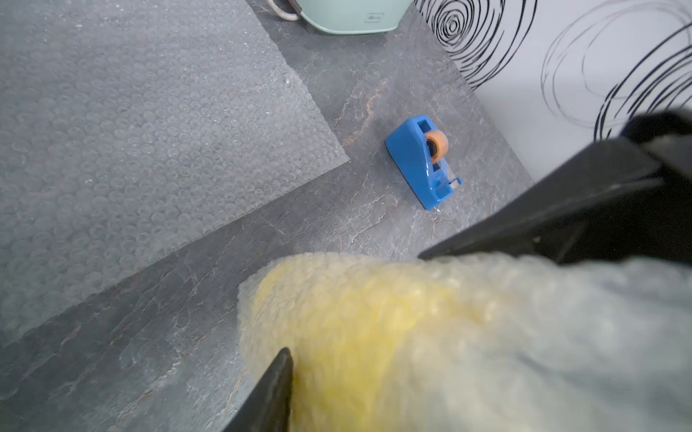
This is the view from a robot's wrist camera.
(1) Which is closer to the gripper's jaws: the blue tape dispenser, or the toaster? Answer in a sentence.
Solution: Comparing the blue tape dispenser with the toaster, the fingertips are nearer to the blue tape dispenser.
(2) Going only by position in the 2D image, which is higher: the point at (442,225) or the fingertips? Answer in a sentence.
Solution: In the 2D image, the point at (442,225) appears higher than the fingertips.
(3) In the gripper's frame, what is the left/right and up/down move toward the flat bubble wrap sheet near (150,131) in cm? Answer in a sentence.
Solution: Lining up the fingers on the flat bubble wrap sheet means moving them 16.9 cm left and 5.6 cm up.
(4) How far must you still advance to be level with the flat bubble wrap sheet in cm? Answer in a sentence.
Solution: Looking down the gripper's axis, the fingertips are behind the flat bubble wrap sheet by 15.9 cm.
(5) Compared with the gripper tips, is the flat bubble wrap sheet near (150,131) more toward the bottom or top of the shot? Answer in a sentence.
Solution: The flat bubble wrap sheet near (150,131) is closer to the top edge than the gripper tips.
